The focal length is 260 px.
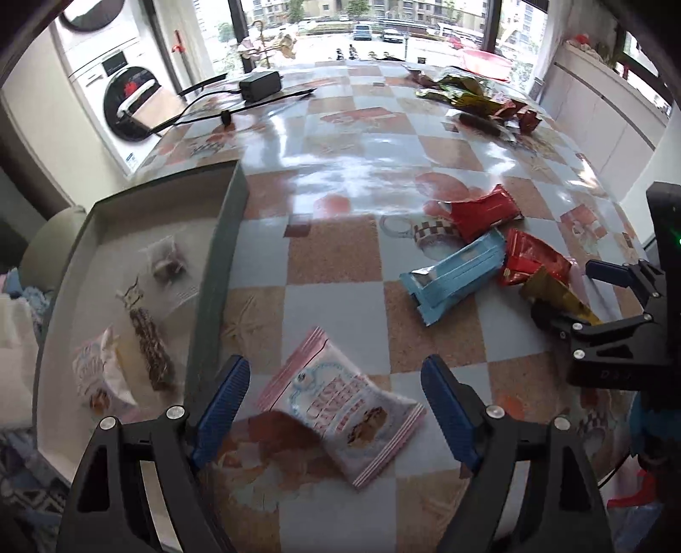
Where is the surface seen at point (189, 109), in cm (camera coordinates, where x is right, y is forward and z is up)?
(-27.9, 35.7, 34.9)

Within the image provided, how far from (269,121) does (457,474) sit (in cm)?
40.8

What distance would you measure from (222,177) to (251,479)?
0.23m

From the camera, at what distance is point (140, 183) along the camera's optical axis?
257 millimetres

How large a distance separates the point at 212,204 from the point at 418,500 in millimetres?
275

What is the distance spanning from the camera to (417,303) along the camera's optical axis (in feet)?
0.52

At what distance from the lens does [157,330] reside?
0.15 meters

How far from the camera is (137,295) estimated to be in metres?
0.16

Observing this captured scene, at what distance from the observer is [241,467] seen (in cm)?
12.1

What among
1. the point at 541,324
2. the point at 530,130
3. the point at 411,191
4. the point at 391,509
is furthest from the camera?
the point at 530,130

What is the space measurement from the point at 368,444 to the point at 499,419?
0.08 m

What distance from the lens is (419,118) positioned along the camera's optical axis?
10.68 inches

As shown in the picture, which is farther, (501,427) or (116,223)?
(116,223)

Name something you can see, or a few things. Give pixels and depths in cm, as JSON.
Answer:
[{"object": "counter", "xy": [341, 272], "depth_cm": 17.7}]

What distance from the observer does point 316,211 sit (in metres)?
0.20

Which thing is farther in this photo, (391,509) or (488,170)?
(488,170)

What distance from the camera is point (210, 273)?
0.15 meters

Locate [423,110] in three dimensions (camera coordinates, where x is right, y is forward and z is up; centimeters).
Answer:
(12.4, 28.4, 25.0)
